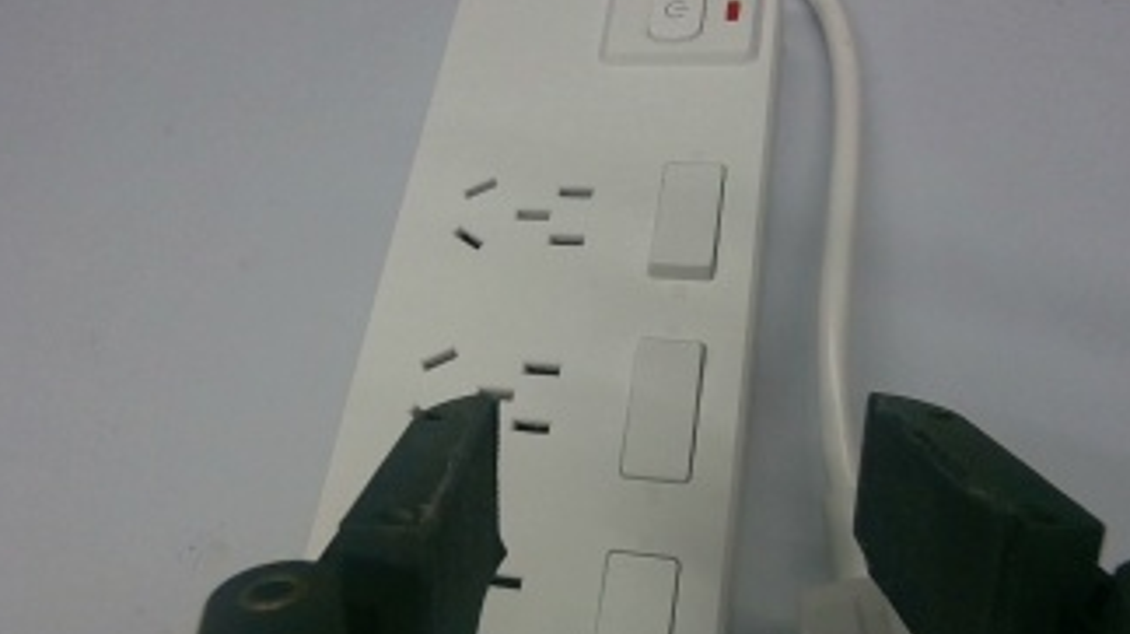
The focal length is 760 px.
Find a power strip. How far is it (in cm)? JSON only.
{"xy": [568, 292], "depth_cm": 16.5}
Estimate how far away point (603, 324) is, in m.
0.161
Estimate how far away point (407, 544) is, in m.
0.070
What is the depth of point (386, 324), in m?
0.170
